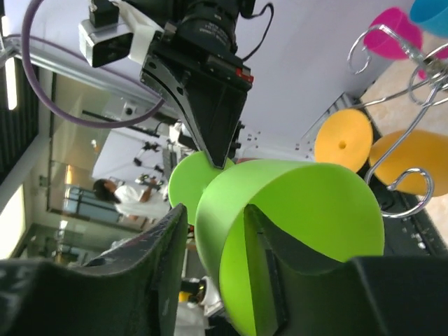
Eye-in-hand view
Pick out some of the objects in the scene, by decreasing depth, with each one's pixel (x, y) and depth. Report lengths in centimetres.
1. pink plastic cup: [378, 42]; 53.9 cm
2. metal wire cup rack: [436, 70]; 22.0 cm

